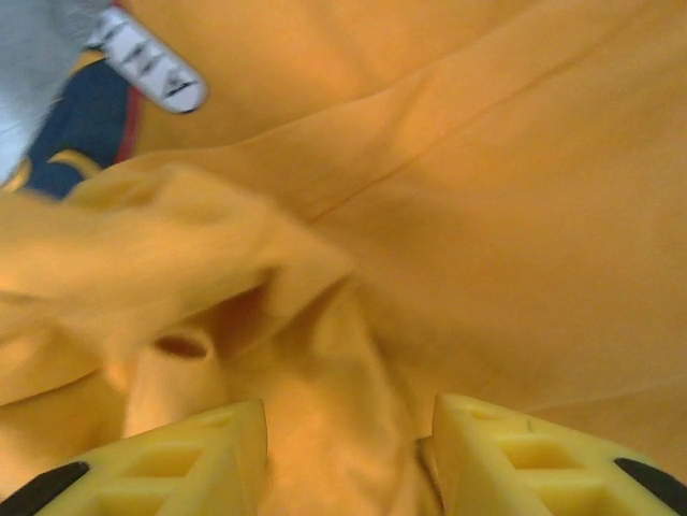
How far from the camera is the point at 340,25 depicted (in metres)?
0.176

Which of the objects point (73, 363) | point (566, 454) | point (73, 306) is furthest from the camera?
point (73, 363)

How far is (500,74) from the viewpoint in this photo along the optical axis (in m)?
0.175

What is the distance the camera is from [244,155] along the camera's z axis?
0.172 metres

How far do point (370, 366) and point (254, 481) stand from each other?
0.074 m

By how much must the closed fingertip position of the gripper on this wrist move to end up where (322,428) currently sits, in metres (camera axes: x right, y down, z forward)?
(-0.009, 0.027, 0.059)

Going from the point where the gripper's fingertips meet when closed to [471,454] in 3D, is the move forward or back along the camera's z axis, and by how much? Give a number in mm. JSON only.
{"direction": "back", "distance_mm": 26}

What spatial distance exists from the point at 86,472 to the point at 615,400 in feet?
0.599

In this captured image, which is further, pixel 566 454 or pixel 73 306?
pixel 73 306

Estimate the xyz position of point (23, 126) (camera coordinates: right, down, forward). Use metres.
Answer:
(-0.139, -0.057, 0.179)

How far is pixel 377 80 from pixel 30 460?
0.179 metres

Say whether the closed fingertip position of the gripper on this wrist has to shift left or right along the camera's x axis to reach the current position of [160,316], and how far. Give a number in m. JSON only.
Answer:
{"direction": "left", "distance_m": 0.048}

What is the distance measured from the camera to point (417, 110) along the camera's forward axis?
0.572 feet

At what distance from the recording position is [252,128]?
0.174 meters

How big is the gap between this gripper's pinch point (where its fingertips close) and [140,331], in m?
0.057

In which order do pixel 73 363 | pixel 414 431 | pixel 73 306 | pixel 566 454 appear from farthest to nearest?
pixel 414 431 → pixel 73 363 → pixel 73 306 → pixel 566 454

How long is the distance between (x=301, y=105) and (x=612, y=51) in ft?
0.434

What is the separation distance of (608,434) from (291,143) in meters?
0.174

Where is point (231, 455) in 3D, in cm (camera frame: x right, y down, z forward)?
(-1.9, 3.3, 7.0)

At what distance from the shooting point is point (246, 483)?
7.9cm

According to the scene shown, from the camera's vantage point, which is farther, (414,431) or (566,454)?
(414,431)

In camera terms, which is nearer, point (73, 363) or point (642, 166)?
point (73, 363)

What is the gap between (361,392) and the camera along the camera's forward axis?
15.2cm

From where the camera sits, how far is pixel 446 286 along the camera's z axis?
169 mm

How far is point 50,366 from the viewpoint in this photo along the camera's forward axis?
0.406 ft

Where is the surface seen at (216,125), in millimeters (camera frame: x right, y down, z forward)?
(-53, -55, 174)
